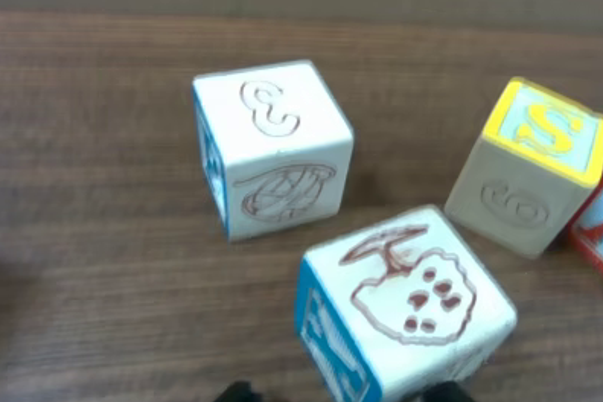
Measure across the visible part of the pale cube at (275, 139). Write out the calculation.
Actual size ~ 4.0 cm
Edges: (265, 66), (288, 225)
Size in the image = sqrt((288 - 265)**2 + (225 - 66)**2) = 161 px
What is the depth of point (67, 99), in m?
0.154
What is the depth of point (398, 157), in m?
0.159
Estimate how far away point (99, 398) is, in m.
0.103
